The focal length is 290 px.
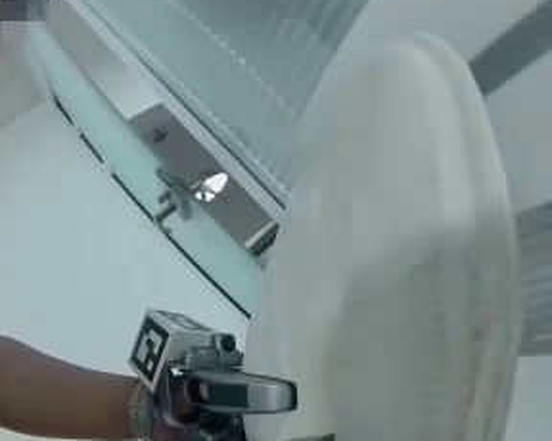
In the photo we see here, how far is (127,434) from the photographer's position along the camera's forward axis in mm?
264

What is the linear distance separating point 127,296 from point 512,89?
1431 millimetres

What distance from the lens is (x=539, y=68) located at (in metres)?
0.143

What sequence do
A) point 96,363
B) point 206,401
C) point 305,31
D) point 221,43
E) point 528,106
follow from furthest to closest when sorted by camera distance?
point 96,363
point 221,43
point 305,31
point 206,401
point 528,106

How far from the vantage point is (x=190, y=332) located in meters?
0.276

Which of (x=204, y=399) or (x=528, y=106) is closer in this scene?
(x=528, y=106)

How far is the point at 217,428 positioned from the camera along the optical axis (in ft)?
0.707

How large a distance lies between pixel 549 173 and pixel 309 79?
0.994 ft

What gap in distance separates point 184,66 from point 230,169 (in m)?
0.220

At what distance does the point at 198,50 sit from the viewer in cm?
50.8

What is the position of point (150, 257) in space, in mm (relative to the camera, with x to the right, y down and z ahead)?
(-570, 150, 1320)

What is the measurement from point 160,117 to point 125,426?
90.86 inches

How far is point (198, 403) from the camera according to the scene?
21.3 centimetres

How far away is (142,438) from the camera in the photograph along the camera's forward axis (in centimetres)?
25.4

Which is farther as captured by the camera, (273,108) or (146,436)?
(273,108)

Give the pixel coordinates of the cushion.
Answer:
[411, 321]

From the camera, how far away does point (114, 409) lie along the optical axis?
0.270 metres

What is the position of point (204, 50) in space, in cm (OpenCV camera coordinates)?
(-13.0, -29.0, 49.7)
